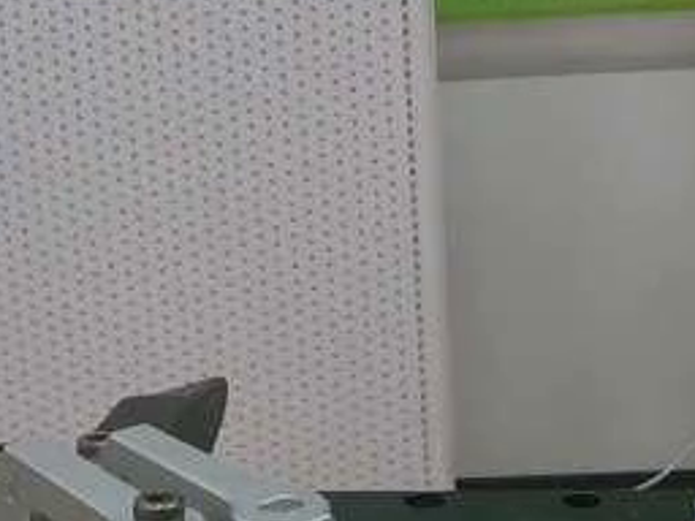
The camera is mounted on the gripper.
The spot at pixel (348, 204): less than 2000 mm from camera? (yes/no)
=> Yes
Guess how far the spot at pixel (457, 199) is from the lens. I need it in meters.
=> 1.572 m
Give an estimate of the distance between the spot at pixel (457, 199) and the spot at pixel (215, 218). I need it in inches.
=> 22.6 in
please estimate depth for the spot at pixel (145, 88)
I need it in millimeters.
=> 1049 mm
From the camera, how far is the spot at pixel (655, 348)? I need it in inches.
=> 63.9 in
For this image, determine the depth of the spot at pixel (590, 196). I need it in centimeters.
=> 156.5 cm
